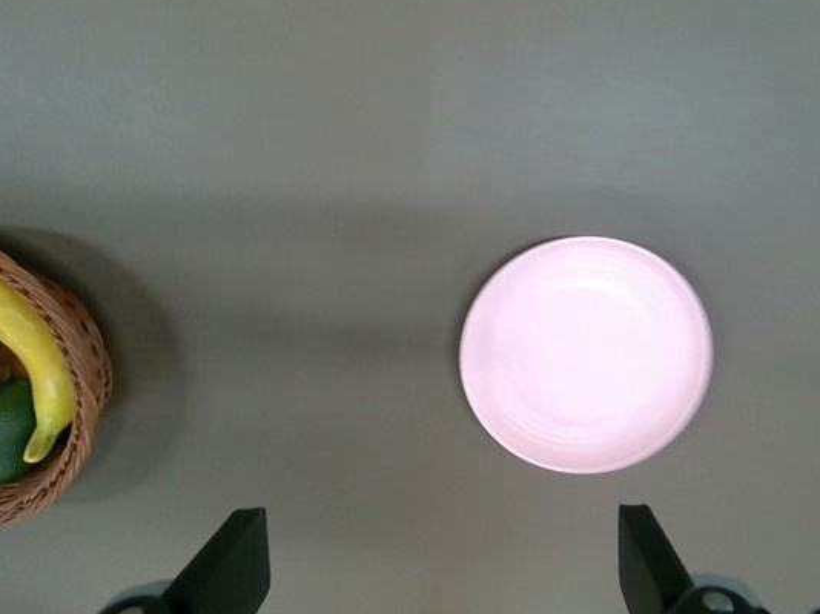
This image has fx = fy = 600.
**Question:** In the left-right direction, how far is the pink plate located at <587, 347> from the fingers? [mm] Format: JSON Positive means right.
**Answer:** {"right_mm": 99}

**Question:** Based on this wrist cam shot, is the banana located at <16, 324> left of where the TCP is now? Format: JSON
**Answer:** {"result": true}

